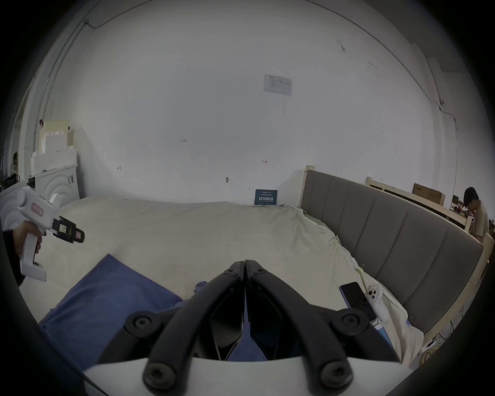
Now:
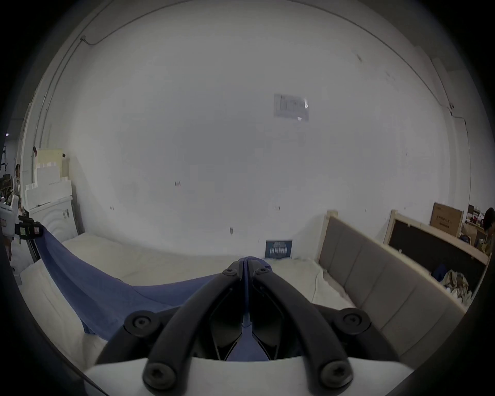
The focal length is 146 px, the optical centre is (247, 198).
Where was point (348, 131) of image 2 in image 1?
[325, 105]
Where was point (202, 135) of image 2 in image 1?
[205, 102]
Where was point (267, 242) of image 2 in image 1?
[257, 191]
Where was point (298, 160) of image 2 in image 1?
[281, 124]
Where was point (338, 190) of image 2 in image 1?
[316, 151]
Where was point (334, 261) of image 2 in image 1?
[312, 202]
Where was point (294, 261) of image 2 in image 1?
[279, 208]
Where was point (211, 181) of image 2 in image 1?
[212, 138]
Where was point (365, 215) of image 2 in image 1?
[341, 176]
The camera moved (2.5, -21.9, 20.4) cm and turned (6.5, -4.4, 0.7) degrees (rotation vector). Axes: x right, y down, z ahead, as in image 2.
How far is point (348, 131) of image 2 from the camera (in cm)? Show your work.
Match in image 1: (325, 105)
Lens distortion: too large to triangulate
Depth by eye: about 80.7 cm
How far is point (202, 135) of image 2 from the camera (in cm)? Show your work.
Match in image 1: (205, 102)
Lens distortion: too large to triangulate
Depth by eye: about 79.3 cm
